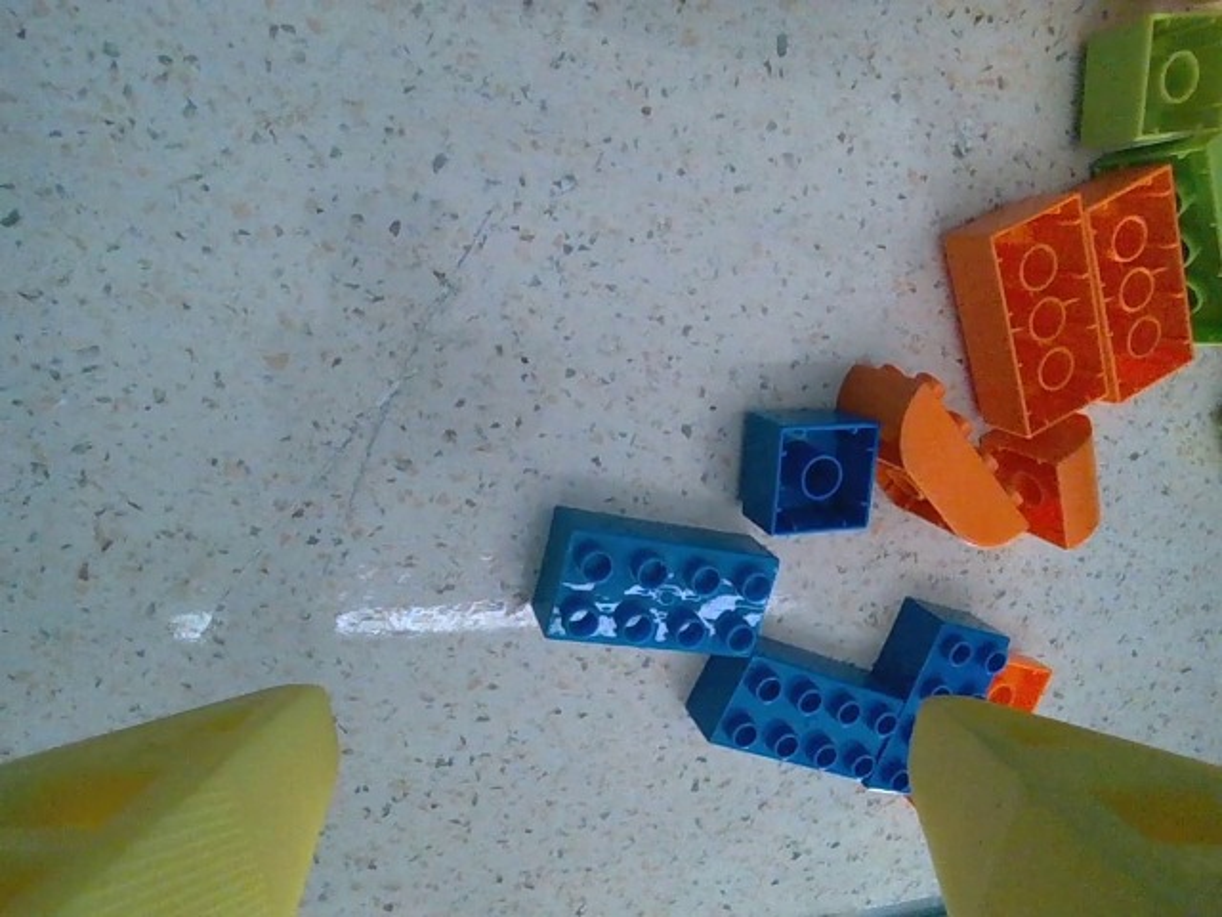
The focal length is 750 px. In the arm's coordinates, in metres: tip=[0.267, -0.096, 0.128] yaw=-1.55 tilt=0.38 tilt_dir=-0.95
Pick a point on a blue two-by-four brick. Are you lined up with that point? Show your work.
Blue two-by-four brick: pixel (655, 585)
Where the gripper would land: (485, 477)
Error right in the picture ≈ 0.041 m
Error up in the picture ≈ -0.028 m
Picture right, in the arm's axes = (cos(yaw), sin(yaw)) = (cos(-1.55), sin(-1.55)) = (0.021, -1.000)
Picture up, in the arm's axes = (-sin(yaw), cos(yaw)) = (1.000, 0.021)
Move = error right · picture right + error up · picture up = 0.041 · (0.021, -1.000) + (-0.028) · (1.000, 0.021) = (-0.027, -0.042) m
New position = tip + move = (0.267, -0.096) + (-0.027, -0.042) = (0.240, -0.138) m
Length of the move = √((-0.027)² + (-0.042)²) = 0.050 m
Lined up (within 0.02 m)? 0.050 ≥ 0.02, so no
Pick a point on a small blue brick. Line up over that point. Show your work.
Small blue brick: pixel (810, 470)
Where the gripper would land: (485, 477)
Error right in the picture ≈ 0.089 m
Error up in the picture ≈ -0.001 m
Picture right, in the arm's axes = (cos(yaw), sin(yaw)) = (cos(-1.55), sin(-1.55)) = (0.021, -1.000)
Picture up, in the arm's axes = (-sin(yaw), cos(yaw)) = (1.000, 0.021)
Move = error right · picture right + error up · picture up = 0.089 · (0.021, -1.000) + (-0.001) · (1.000, 0.021) = (0.001, -0.089) m
New position = tip + move = (0.267, -0.096) + (0.001, -0.089) = (0.268, -0.185) m
Length of the move = √(0.001² + (-0.089)²) = 0.089 m
Lined up before moving (within 0.02 m)? 0.089 ≥ 0.02, so no
